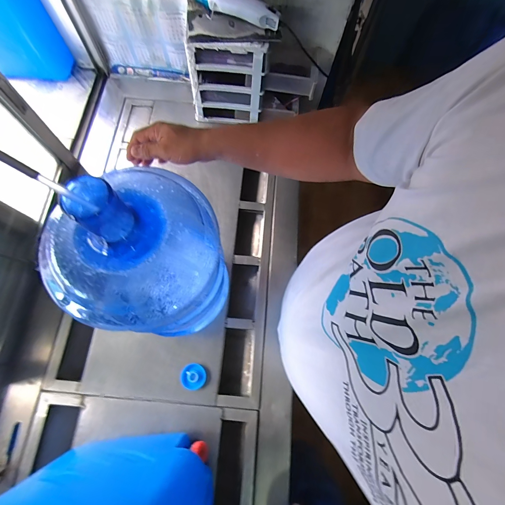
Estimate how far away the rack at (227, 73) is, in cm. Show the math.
Endpoints: (229, 39), (229, 122)
Physical size ≈ 24.2 cm
Size in the image = 122 - 39 = 83 px
Focal length ≈ 280 px
Depth = focal length * physical size / size in the image = 280 * 24.2 / 83 = 81.6 cm
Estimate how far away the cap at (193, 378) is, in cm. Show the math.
Endpoints: (193, 363), (193, 391)
Physical size ≈ 6.8 cm
Size in the image = 391 - 363 = 28 px
Depth = focal length * physical size / size in the image = 280 * 6.8 / 28 = 68.0 cm
